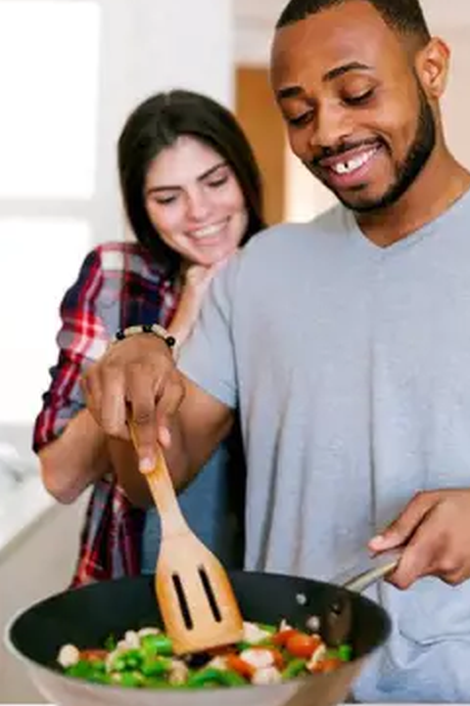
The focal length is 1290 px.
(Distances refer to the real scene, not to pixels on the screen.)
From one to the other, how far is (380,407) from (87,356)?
0.52 m

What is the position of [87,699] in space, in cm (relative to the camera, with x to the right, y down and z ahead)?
(-9, 20, 77)

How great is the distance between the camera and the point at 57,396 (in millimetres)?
1602

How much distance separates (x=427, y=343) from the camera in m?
1.21

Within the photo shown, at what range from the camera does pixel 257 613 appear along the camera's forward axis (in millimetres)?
1027

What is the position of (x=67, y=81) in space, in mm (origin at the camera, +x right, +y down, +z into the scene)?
(-372, -602, 2828)

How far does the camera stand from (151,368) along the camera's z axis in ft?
3.47

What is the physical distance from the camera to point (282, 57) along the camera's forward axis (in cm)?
119

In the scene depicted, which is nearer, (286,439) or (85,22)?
(286,439)

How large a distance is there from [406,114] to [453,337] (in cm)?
21

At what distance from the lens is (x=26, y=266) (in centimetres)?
287

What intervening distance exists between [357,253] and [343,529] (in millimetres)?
266

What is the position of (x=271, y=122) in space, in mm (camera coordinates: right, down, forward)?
(176, -1123, 6208)

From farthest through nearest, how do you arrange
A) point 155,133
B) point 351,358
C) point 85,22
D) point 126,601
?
point 85,22, point 155,133, point 351,358, point 126,601

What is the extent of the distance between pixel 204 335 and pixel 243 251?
0.10m

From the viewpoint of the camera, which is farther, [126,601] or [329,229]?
[329,229]

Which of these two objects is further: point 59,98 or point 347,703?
point 59,98

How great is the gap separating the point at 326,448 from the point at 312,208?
393 cm

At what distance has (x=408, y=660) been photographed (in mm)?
1174

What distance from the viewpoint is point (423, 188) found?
124 centimetres

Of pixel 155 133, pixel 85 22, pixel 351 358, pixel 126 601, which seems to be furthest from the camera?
pixel 85 22

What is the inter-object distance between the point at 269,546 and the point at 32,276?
66.5 inches

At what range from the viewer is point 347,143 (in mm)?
1155
